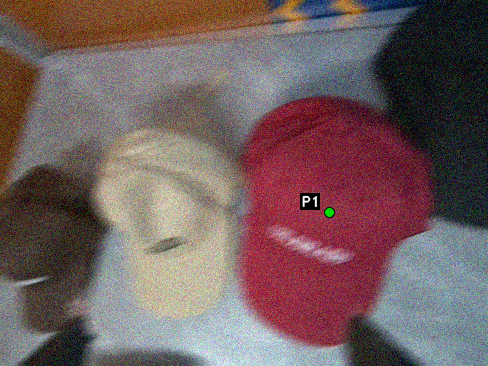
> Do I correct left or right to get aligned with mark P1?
Right.
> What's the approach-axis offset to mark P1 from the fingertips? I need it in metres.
Still 0.136 meters.
